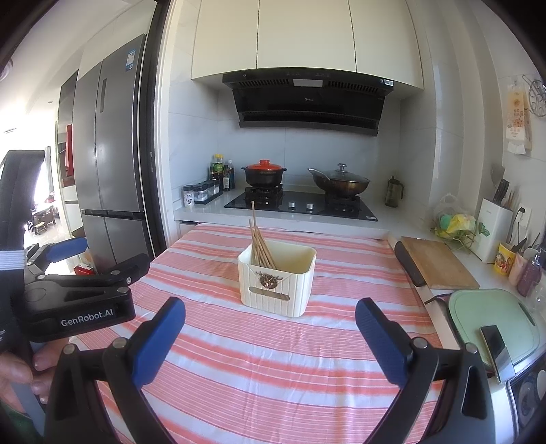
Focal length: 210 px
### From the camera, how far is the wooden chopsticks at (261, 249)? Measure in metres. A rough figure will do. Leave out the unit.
0.53

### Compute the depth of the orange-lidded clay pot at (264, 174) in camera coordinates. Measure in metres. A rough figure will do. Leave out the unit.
1.07

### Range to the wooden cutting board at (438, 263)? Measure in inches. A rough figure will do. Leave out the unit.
20

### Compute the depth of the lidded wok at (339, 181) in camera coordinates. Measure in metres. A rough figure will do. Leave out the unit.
0.94

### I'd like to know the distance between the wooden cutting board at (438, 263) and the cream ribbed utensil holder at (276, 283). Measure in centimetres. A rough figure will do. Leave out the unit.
53

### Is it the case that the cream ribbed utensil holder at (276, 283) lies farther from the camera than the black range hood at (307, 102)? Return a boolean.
False

